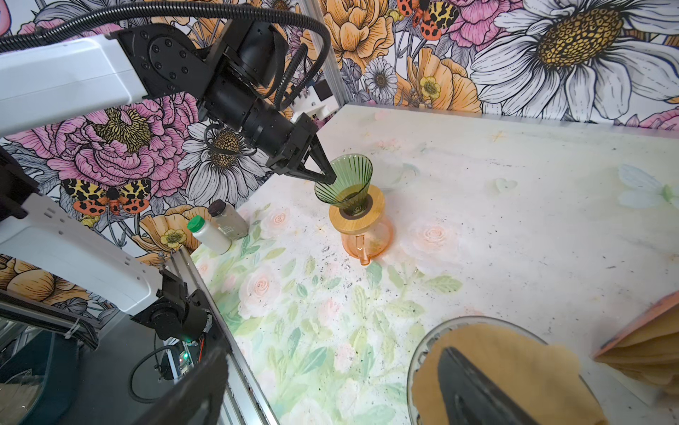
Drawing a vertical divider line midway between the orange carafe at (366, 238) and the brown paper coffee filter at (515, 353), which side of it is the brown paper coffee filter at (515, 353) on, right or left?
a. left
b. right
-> b.
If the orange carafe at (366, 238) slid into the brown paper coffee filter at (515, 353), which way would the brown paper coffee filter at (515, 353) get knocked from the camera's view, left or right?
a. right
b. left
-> a.
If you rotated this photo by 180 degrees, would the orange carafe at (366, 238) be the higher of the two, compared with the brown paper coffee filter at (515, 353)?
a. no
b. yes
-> a.
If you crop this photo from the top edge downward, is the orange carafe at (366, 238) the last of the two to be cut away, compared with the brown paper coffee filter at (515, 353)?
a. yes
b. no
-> b.
